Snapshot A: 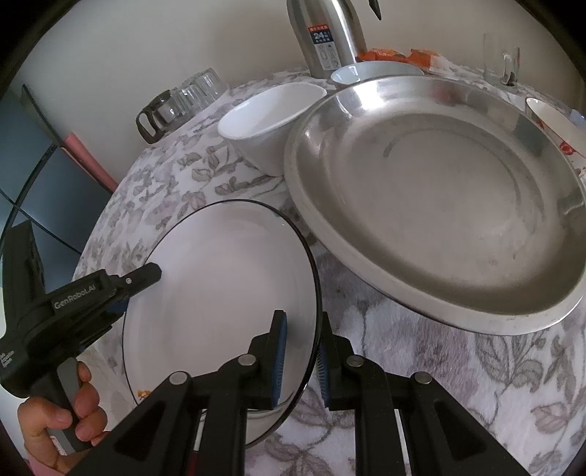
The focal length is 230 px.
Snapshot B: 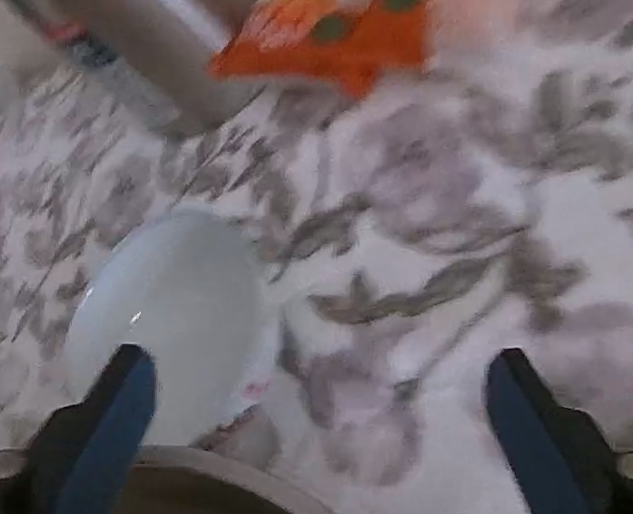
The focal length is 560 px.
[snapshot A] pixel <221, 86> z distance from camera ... 44 cm
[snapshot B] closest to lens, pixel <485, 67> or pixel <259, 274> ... pixel <259, 274>
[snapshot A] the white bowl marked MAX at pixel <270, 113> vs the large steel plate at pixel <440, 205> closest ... the large steel plate
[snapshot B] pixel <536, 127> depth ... 23 cm
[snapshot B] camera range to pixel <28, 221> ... 43 cm
